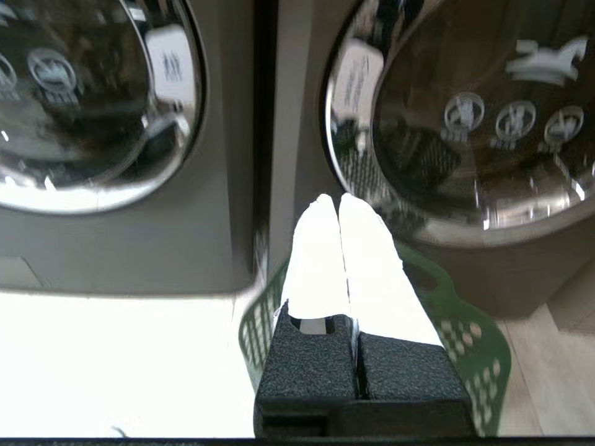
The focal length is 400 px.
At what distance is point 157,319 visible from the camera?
92.5 cm

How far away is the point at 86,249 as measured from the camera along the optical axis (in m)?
0.808

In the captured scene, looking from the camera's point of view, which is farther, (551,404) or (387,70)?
(551,404)

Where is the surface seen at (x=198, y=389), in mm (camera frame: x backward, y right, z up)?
(-830, -201, -338)

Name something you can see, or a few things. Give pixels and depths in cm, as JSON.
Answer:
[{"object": "basket", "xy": [463, 334], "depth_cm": 69.4}]

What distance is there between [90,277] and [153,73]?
20.92 inches

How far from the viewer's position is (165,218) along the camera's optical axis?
2.469ft

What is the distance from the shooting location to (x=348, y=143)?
594 mm

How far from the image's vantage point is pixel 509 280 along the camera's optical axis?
33.74 inches

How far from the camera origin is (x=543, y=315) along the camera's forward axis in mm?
1036

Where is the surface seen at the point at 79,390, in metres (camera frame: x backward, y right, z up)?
(-0.814, -0.433, -0.334)

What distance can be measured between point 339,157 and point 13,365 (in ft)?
2.568

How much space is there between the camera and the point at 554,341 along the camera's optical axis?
0.998m

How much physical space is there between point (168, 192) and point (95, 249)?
23.2cm

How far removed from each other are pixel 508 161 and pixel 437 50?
23.1 centimetres

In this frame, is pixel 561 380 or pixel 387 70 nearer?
pixel 387 70

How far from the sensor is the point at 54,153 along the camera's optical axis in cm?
64.7
